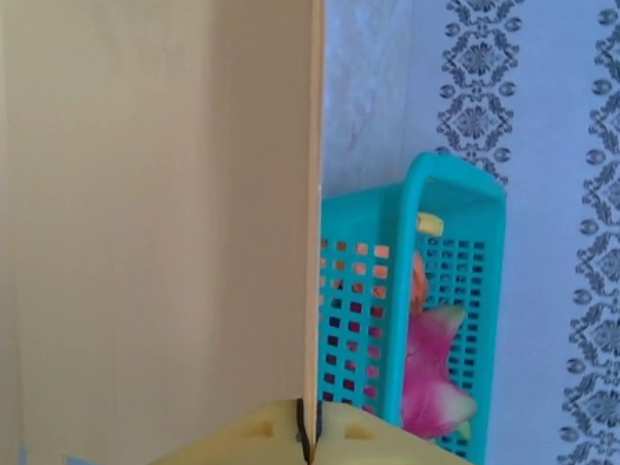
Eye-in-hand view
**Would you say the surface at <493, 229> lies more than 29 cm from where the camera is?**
yes

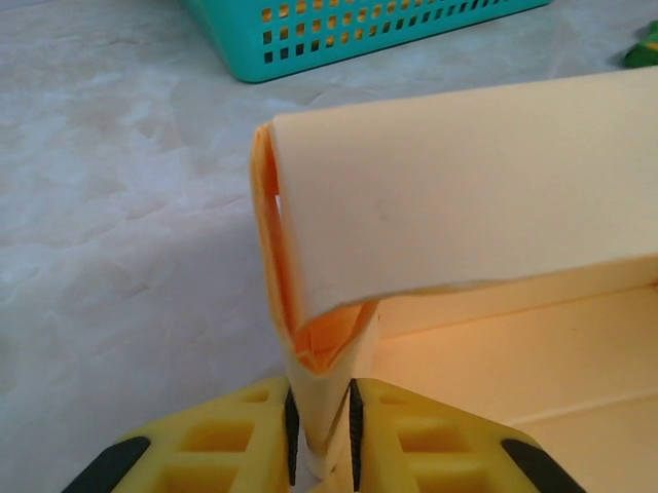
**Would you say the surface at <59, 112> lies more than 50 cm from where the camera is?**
no

